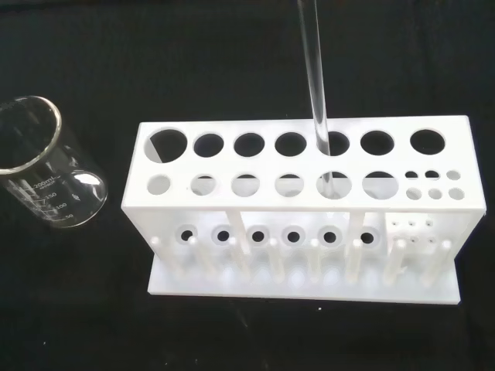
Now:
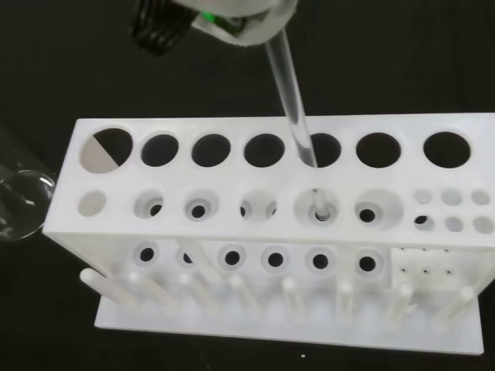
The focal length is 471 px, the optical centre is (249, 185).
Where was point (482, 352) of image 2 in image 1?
[459, 300]
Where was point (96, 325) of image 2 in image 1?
[148, 291]
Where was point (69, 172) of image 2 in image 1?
[139, 162]
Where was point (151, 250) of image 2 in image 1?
[190, 231]
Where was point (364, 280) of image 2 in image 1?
[366, 250]
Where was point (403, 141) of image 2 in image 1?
[395, 136]
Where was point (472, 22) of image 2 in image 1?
[444, 50]
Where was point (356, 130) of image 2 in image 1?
[360, 128]
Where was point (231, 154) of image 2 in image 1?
[265, 147]
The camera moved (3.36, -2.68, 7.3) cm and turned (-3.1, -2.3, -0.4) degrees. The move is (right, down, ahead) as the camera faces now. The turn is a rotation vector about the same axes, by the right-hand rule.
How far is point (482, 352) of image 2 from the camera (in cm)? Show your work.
In image 1: (459, 300)
Lens distortion: small
Without the rotation = (459, 300) rotated by (3.1, 2.3, 0.4) degrees = (479, 277)
Parallax in y = 277 - 352 = -75 px
Pixels from centre = 277 - 185 = 92 px
Depth = (focal length · move down - pixels from centre · move ahead) / parallax = (471 · (-2.68) - 92 · 7.3) / (-75) = (-1262.28 - 671.6) / (-75) = -1933.88 / (-75) = 25.8 cm
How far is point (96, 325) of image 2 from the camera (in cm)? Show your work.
In image 1: (148, 291)
Lens distortion: small
Without the rotation = (148, 291) rotated by (3.1, 2.3, 0.4) degrees = (168, 263)
Parallax in x = 168 - 96 = 72 px
Pixels from centre = 168 - 249 = -81 px
Depth = (focal length · move right - pixels from centre · move ahead) / parallax = (471 · 3.36 - (-81) · 7.3) / 72 = (1582.56 - (-591.3)) / 72 = 2173.86 / 72 = 30.2 cm
